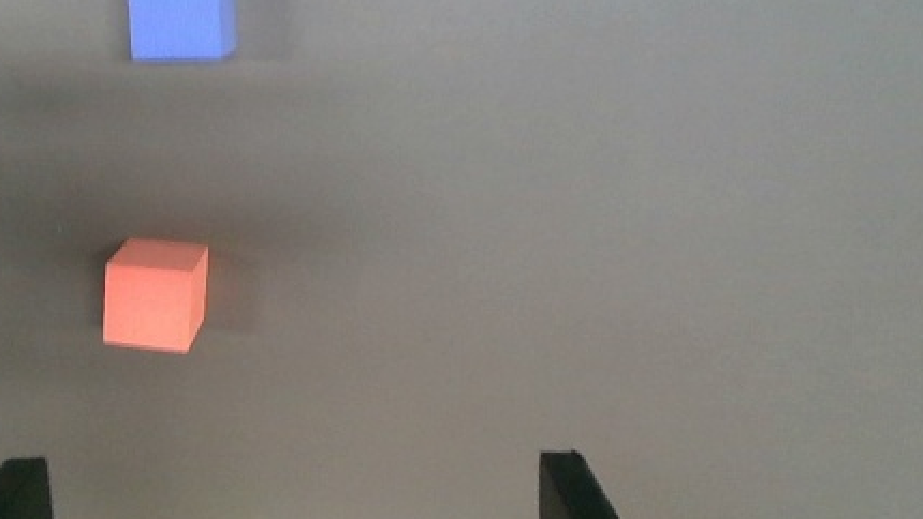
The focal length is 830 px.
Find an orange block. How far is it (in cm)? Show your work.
Location: (157, 279)
Edges: (149, 347), (160, 241)
Size in the image = √((160 − 149)² + (347 − 241)²) = 107 px
True size ≈ 7.9 cm
Depth = focal length × true size ÷ size in the image = 830 × 7.9 ÷ 107 = 61.3 cm
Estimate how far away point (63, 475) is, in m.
0.692
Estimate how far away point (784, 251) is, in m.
0.619
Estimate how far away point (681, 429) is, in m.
0.659
